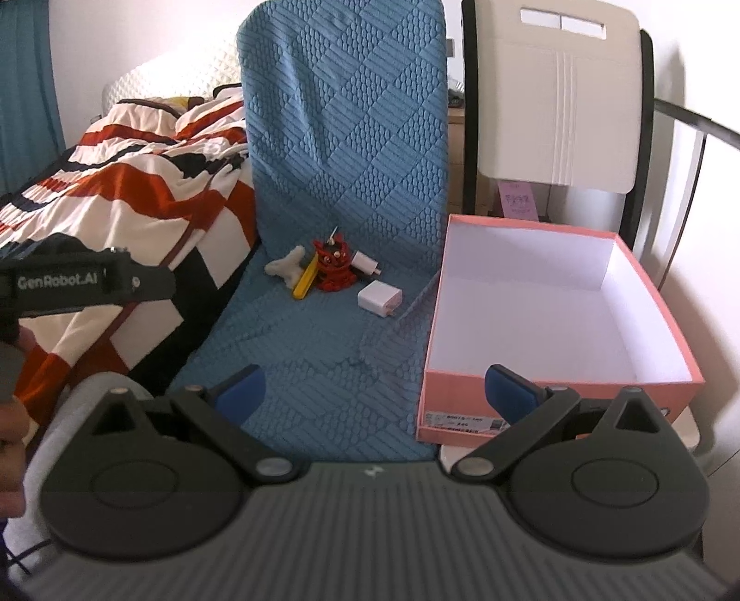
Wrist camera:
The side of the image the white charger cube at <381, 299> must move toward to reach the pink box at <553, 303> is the right.
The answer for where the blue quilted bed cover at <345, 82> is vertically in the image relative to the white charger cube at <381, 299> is up.
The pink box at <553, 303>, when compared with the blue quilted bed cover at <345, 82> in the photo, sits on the right.
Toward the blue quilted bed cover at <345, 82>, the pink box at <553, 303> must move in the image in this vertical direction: up.
